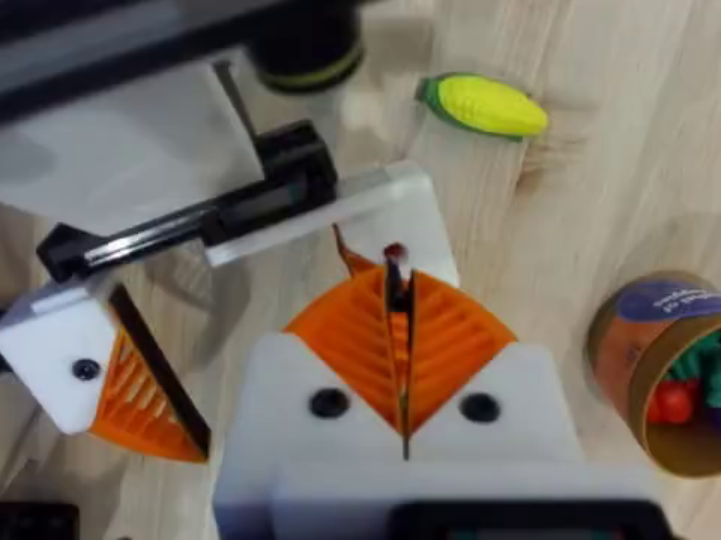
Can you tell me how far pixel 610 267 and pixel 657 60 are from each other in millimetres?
163

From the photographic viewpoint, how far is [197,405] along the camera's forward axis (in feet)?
1.45

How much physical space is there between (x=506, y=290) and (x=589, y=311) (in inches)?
3.18

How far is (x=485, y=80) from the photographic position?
1.172ft

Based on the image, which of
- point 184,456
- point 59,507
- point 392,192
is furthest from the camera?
point 59,507

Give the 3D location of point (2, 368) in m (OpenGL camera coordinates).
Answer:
(-0.229, -0.063, -0.366)

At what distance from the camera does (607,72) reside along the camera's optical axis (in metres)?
0.39

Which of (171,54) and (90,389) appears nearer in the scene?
(171,54)

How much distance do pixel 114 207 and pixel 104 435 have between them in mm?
126

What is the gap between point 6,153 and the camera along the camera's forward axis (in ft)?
0.36

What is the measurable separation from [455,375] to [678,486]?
540 mm

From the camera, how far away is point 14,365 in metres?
0.21

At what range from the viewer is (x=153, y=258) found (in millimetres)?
395

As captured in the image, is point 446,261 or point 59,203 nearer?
point 59,203

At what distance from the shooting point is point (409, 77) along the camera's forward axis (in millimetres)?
370

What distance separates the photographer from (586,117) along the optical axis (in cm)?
39.6

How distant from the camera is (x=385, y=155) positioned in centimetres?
38.8

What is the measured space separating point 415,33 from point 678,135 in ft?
0.73

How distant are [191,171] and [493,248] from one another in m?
0.31

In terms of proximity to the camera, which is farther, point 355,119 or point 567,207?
point 567,207

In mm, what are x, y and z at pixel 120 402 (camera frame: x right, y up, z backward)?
(-101, -56, -240)

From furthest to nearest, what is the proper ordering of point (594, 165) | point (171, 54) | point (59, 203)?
1. point (594, 165)
2. point (59, 203)
3. point (171, 54)

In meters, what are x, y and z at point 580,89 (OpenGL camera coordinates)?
(0.159, 0.131, -0.387)
